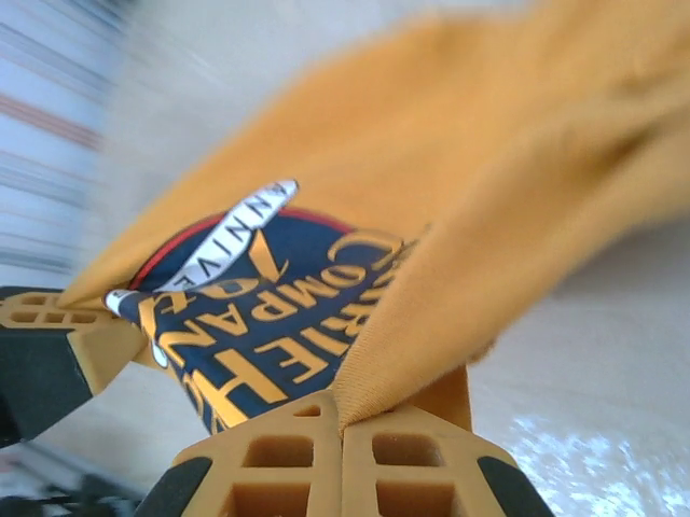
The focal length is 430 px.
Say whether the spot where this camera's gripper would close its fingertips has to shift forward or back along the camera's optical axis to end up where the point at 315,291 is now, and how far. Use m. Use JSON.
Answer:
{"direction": "forward", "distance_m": 0.085}

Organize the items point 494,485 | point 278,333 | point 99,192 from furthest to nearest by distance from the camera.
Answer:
point 99,192, point 278,333, point 494,485

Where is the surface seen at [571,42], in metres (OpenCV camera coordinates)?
(0.145, -0.135, 0.265)

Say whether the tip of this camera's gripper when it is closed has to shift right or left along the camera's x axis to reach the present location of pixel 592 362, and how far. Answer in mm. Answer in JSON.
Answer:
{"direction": "right", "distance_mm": 142}

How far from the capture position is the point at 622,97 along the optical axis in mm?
234

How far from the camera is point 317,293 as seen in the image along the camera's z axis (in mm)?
178

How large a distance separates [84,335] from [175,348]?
0.083m

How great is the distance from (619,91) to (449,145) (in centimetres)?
9.9

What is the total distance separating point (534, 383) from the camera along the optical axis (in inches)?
10.03

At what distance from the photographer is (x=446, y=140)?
0.286 meters

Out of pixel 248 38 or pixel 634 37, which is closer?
pixel 634 37

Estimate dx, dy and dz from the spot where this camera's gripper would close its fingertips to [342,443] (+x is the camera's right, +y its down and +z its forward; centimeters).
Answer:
(-0.1, -0.4, -2.6)

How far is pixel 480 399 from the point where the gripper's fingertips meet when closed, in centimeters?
20.6

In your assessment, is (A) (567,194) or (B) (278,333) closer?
(B) (278,333)

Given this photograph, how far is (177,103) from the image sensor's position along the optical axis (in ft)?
1.831

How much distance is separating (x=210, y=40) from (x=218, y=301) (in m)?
0.497

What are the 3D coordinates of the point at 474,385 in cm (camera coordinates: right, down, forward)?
(8.6, 8.4, 27.4)

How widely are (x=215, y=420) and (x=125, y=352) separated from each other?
12.1 cm

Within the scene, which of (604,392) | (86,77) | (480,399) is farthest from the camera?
(86,77)

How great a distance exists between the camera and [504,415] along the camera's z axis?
0.261 meters

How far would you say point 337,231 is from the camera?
0.225 meters

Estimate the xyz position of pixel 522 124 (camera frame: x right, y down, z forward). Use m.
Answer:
(0.112, -0.082, 0.263)

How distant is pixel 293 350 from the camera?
0.444 ft

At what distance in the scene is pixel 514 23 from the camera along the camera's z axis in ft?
0.953

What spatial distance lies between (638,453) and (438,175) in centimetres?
19.0

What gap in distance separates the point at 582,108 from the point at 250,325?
0.712 feet

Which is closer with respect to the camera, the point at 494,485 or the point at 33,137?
the point at 494,485
